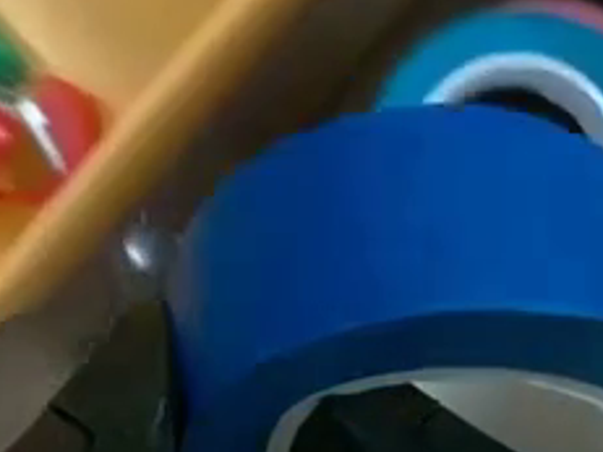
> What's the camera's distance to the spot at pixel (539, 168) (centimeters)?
8.4 cm
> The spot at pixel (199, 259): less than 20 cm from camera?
yes
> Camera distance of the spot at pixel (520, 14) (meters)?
0.187 m
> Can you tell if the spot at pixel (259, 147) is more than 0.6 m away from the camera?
no
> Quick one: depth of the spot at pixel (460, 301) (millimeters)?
71 mm
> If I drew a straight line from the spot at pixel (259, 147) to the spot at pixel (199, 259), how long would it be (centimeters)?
15.6 cm
